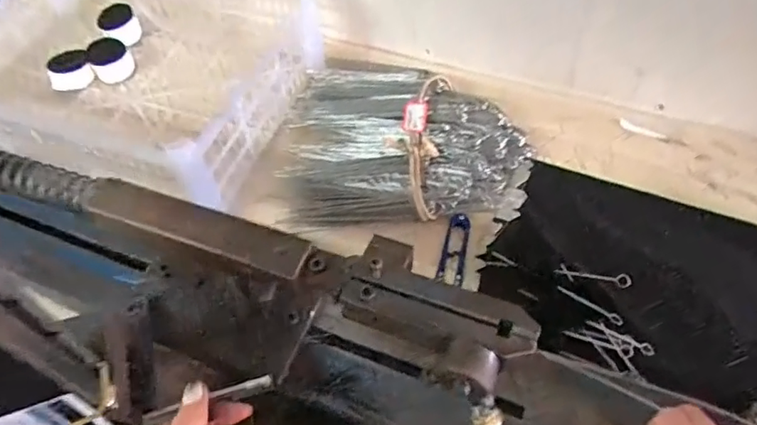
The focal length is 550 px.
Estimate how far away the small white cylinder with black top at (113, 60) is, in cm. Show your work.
Edges: (99, 38), (122, 81)
Physical size ≈ 6.1 cm
Apparent size = √((122 - 99)² + (81 - 38)²) = 49 px
Depth = focal length × physical size / apparent size = 550 × 6.1 / 49 = 68.5 cm
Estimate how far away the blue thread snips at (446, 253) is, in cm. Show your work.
Edges: (460, 212), (443, 280)
Physical size ≈ 6.8 cm
Apparent size = √((460 - 443)² + (280 - 212)²) = 70 px
Depth = focal length × physical size / apparent size = 550 × 6.8 / 70 = 53.4 cm
